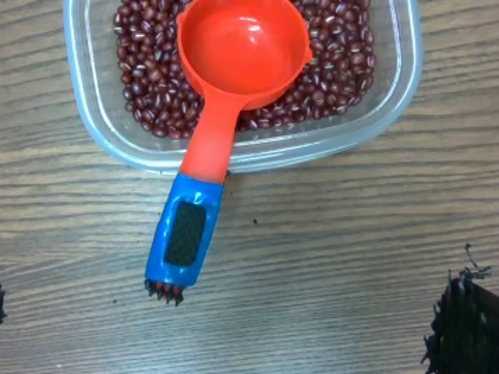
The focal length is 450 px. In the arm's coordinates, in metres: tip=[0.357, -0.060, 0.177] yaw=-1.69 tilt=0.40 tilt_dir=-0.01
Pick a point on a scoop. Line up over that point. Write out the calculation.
Scoop: at (243, 36)
Going straight down, the gripper lands at: (237, 180)
Error right in the image ≈ 0.003 m
Error up in the image ≈ 0.082 m
Image right, in the arm's axes = (cos(yaw), sin(yaw)) = (cos(-1.69), sin(-1.69)) = (-0.119, -0.993)
Image up, in the arm's axes = (-sin(yaw), cos(yaw)) = (0.993, -0.119)
Move = error right · image right + error up · image up = 0.003 · (-0.119, -0.993) + 0.082 · (0.993, -0.119) = (0.081, -0.013) m
Goal = tip + move = (0.357, -0.060) + (0.081, -0.013) = (0.438, -0.073) m
Distance to move = √(0.081² + (-0.013)²) = 0.082 m
Lined up to begin with (within 0.02 m)? 0.082 ≥ 0.02, so no
